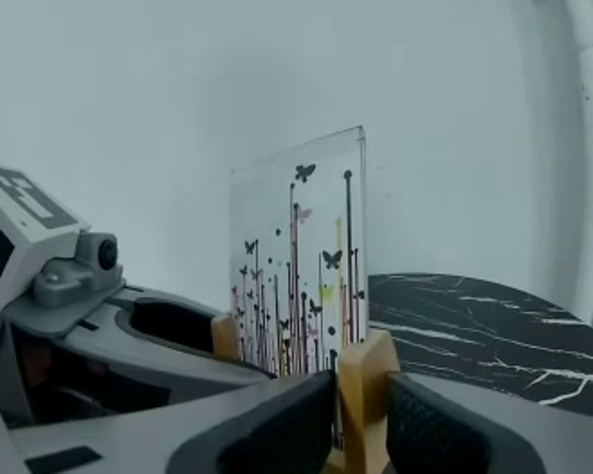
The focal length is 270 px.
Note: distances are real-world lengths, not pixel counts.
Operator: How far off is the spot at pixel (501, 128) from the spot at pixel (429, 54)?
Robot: My estimate is 28.8 centimeters.
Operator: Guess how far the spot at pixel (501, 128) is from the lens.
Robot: Roughly 58.9 centimeters.
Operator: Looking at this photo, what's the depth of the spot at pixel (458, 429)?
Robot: The spot at pixel (458, 429) sits about 5.8 centimeters away.
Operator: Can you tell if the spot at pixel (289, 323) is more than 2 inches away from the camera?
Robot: yes
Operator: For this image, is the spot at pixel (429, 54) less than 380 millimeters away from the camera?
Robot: no
